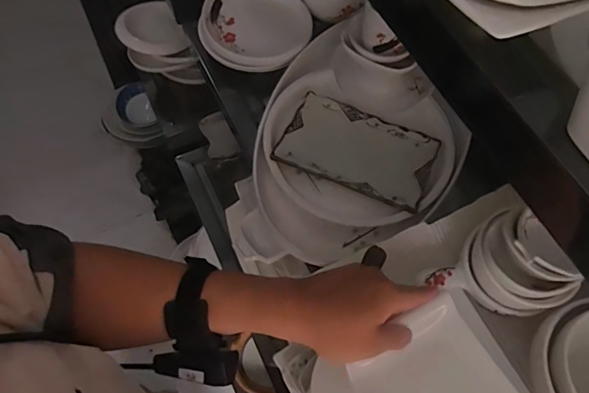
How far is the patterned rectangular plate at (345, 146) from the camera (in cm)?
62.9
